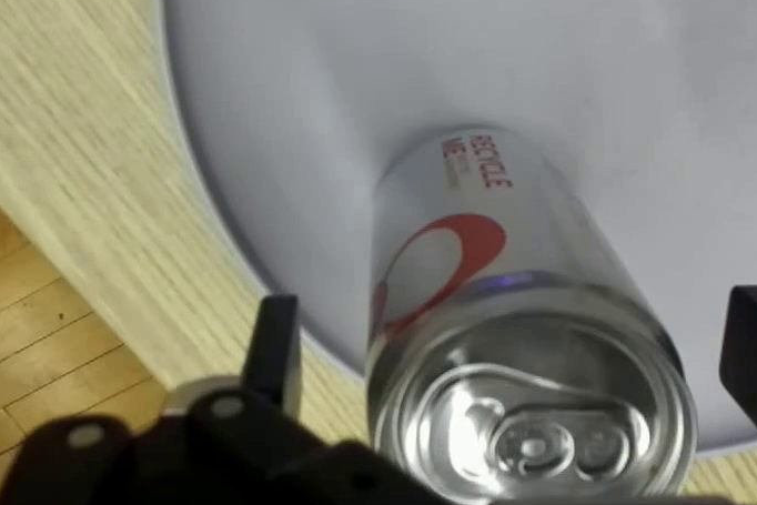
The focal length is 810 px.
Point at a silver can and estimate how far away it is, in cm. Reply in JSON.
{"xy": [528, 393], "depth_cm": 13.5}
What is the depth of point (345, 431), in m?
0.255
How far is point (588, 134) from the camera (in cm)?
22.5
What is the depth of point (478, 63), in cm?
21.8
